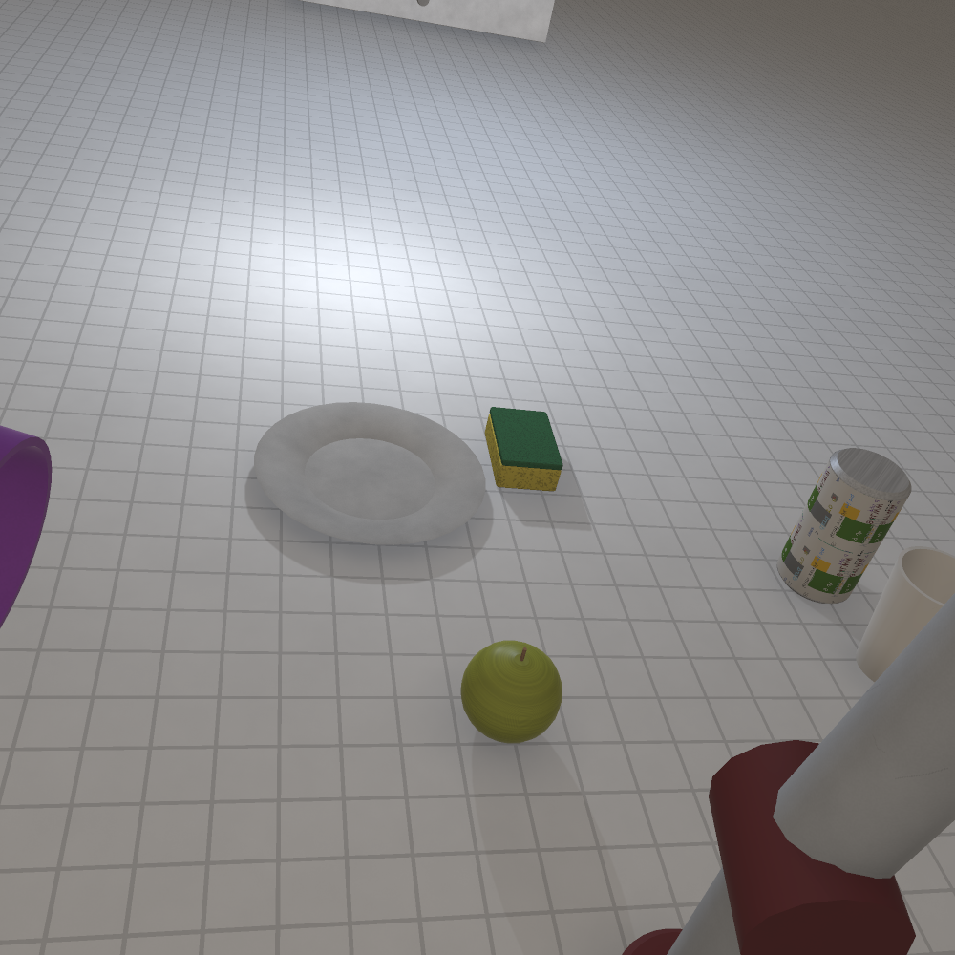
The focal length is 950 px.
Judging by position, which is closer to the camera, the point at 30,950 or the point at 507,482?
the point at 30,950

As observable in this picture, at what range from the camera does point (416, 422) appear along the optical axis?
2.895ft

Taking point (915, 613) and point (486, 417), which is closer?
point (915, 613)

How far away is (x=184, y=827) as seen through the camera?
53.9cm

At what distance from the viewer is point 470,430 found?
2.997ft

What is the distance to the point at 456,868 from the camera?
1.808ft

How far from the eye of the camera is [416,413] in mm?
891

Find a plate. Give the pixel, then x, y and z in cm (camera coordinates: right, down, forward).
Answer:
(370,473), at (-9.3, -0.4, 82.4)

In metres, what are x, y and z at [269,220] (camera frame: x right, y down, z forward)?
(-0.263, -0.325, 1.202)

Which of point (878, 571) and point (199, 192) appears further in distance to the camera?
point (199, 192)

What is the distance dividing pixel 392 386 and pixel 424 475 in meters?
0.148

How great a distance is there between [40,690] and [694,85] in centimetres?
212.0

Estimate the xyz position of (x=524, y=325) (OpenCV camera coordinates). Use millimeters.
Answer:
(55, -178, 1109)

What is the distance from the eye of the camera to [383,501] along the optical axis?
79.6 cm

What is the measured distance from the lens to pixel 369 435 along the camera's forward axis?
86.5 centimetres

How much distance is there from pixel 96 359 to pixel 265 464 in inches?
8.92

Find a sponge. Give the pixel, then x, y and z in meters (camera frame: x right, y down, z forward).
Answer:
(522, 449), at (0.041, -0.025, 0.849)

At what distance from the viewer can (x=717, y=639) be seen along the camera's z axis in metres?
0.748

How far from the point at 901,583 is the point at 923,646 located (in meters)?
0.403
